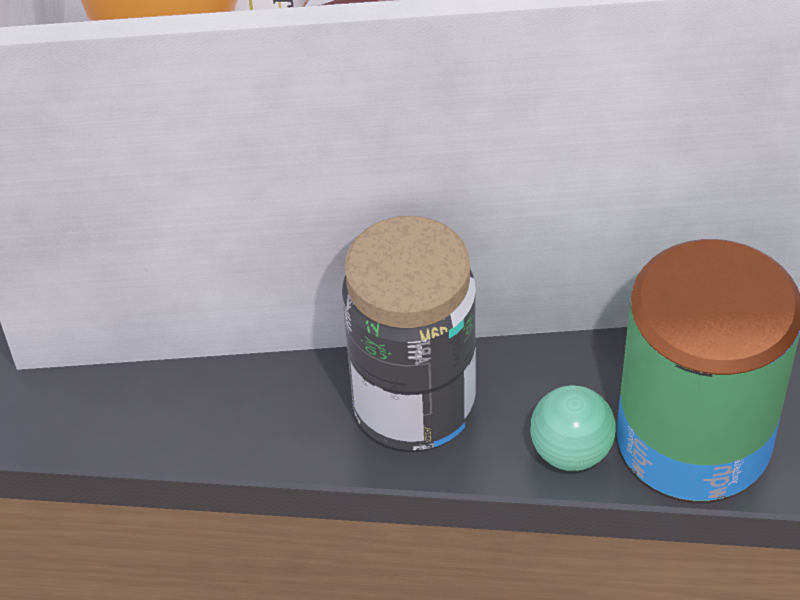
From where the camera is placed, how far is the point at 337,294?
0.87 m

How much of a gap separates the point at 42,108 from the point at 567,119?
22.5cm

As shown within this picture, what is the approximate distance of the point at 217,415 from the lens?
880 mm

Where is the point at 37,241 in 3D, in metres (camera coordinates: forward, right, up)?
(0.826, -0.167, 0.027)

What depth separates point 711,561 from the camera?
1896 millimetres

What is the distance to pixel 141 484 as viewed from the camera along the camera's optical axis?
86.5 centimetres

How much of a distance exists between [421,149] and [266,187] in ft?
0.24

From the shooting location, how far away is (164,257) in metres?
0.84

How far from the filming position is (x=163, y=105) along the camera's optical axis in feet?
2.50

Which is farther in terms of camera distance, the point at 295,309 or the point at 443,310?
the point at 295,309

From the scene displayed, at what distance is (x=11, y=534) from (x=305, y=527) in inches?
12.55

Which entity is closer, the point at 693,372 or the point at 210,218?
the point at 693,372

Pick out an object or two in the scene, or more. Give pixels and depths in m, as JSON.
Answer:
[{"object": "ball", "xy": [572, 428], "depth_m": 0.825}]

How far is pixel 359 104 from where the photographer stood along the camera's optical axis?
0.77 metres

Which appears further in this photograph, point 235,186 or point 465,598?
point 465,598

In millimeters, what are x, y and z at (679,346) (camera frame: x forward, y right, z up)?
(760, 118, -20)

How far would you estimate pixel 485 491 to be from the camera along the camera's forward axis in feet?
2.78

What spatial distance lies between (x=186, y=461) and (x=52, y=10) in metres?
0.30
